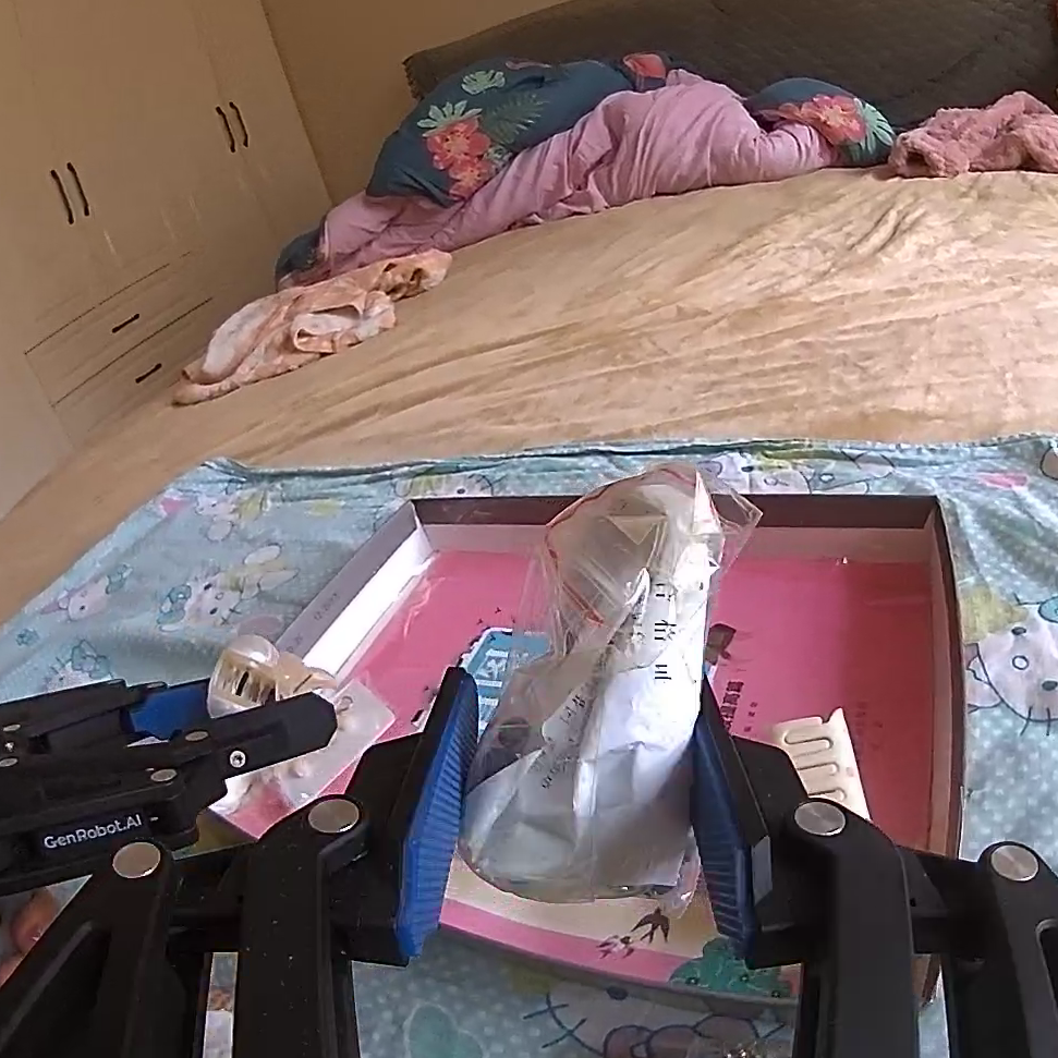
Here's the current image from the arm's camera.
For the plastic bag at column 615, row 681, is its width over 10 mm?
Yes
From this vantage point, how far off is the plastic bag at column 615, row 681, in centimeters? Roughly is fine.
About 10 cm
